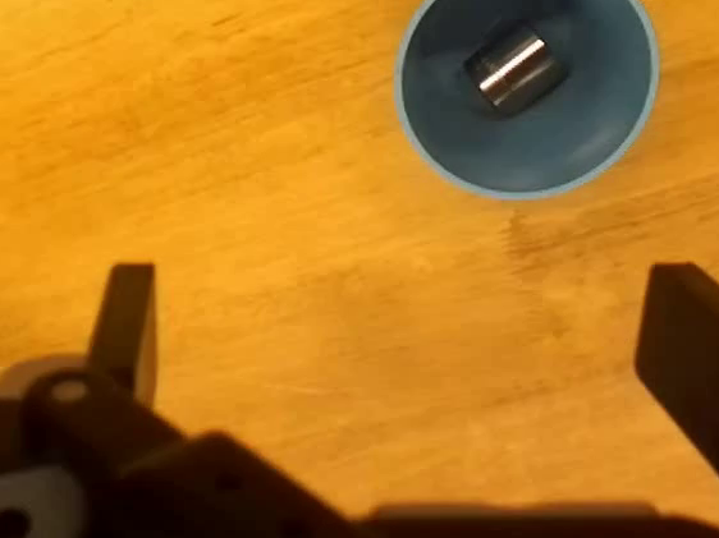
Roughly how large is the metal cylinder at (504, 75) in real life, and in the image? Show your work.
Physical size: about 2.9 cm
Endpoints: (480, 94), (546, 45)
Apparent size = sqrt((546 - 480)^2 + (94 - 45)^2) = 82 px
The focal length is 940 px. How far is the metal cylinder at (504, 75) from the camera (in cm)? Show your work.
Distance = focal length * physical size / apparent size = 940 * 2.9 / 82 = 33.2 cm
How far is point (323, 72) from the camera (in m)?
0.379
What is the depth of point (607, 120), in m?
0.296
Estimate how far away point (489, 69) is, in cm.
35.4
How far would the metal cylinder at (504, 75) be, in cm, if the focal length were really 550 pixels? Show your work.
Distance = focal length * physical size / apparent size = 550 * 2.9 / 82 = 19.5 cm
